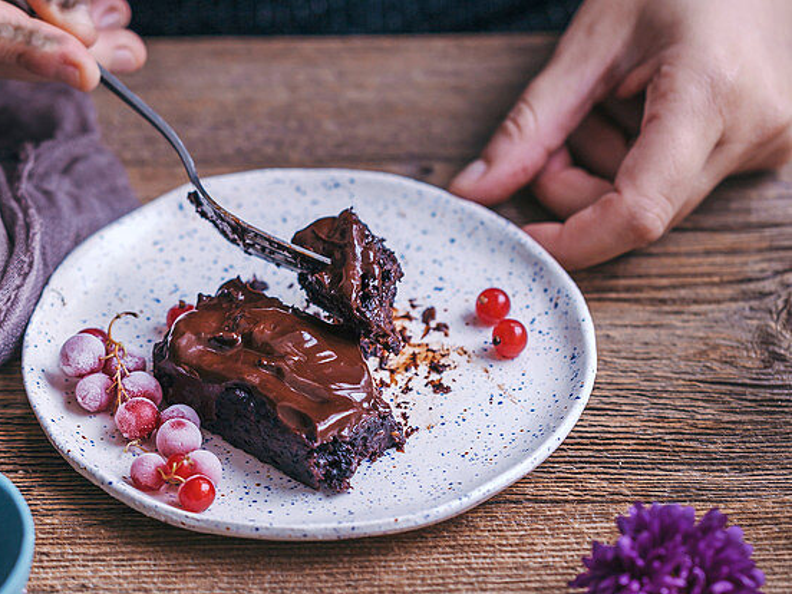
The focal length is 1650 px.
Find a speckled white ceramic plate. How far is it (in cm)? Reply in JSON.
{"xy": [435, 274], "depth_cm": 61.8}
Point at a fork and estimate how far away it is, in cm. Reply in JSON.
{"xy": [165, 129], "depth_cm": 61.8}
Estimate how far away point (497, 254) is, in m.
0.620
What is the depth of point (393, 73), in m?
0.741
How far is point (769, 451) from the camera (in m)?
0.551
